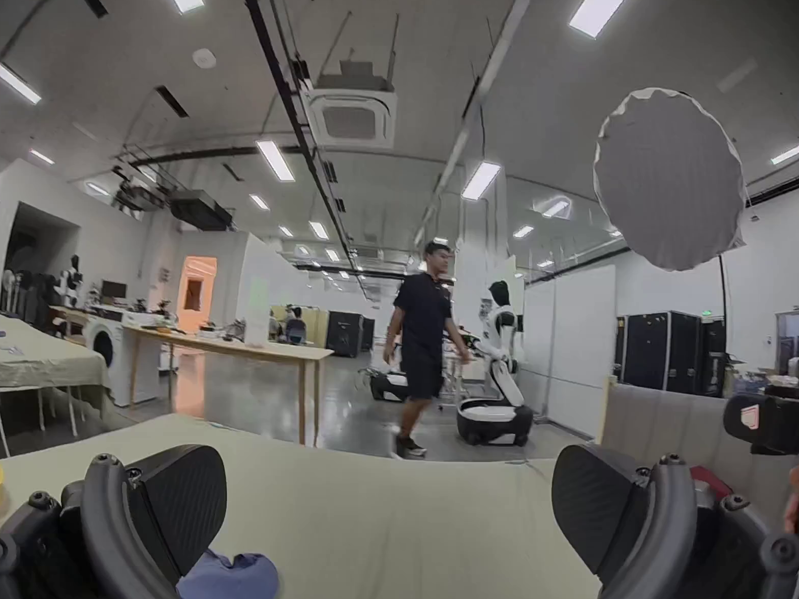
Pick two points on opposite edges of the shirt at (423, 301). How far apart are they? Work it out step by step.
True size: about 57.4 cm
Edge pixels: (418, 346), (427, 273)
Size in pixels = sqrt((427 - 418)^2 + (346 - 273)^2) = 74 px
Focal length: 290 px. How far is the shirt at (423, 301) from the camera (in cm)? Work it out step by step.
Distance from the camera = focal length * true size / size in pixels = 290 * 57.4 / 74 = 224.9 cm
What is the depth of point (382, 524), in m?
0.607
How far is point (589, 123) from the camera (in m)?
3.988
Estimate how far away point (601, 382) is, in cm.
229.4
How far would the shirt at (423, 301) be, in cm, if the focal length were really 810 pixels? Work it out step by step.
Distance from the camera = focal length * true size / size in pixels = 810 * 57.4 / 74 = 628.3 cm
